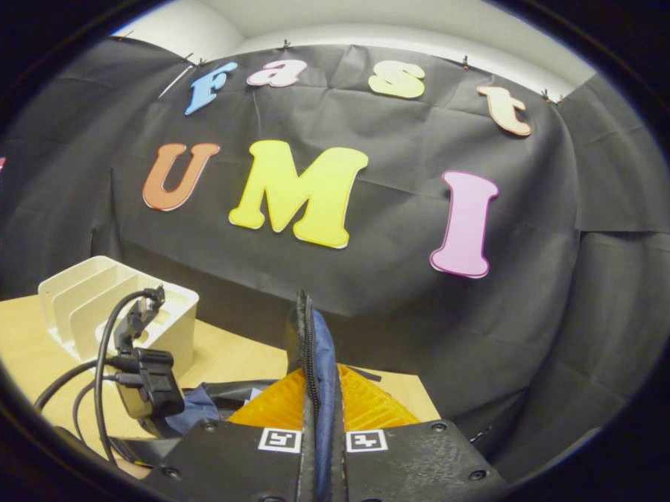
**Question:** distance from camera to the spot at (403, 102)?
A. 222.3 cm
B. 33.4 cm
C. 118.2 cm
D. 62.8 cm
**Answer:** D.

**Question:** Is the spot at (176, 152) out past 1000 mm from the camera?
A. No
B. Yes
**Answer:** A.

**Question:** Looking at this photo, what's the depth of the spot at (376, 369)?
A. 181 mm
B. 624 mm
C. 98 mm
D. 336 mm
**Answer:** B.

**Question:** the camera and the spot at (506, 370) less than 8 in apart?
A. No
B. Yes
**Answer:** A.

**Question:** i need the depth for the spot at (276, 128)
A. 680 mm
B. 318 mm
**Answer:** A.

